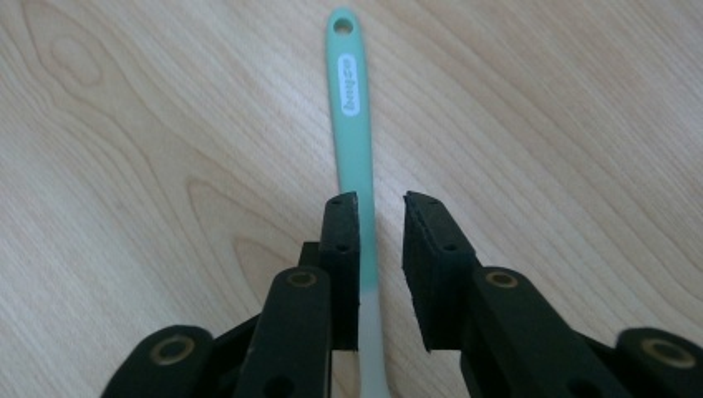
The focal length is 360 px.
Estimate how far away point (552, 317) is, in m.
0.058
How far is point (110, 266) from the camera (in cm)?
13.0
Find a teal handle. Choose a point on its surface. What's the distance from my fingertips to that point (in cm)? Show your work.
Where the fingertips would meet: at (379, 219), depth: about 11.2 cm
Teal handle: at (347, 82), depth: about 13.6 cm
Forward = object depth - fingertip depth = 13.6 - 11.2 = 2.4 cm
Right of the fingertips: about -1.0 cm
Down from the fingertips: about -5.1 cm
Straight-line distance = sqrt(forward^2 + right^2 + down^2) = sqrt(2.4^2 + (-1.0)^2 + (-5.1)^2) = 5.7 cm
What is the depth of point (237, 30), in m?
0.141
